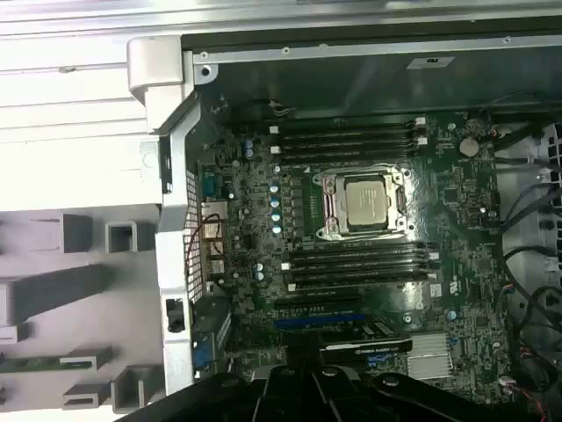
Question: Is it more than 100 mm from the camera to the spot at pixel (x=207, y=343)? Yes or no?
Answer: Yes

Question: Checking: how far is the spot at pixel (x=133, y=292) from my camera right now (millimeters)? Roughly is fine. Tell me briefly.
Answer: Depth: 362 mm.

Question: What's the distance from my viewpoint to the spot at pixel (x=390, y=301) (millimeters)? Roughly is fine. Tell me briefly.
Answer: Roughly 357 mm from the viewpoint.

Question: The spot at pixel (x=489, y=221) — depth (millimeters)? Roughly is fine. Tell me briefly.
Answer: Close to 361 mm.

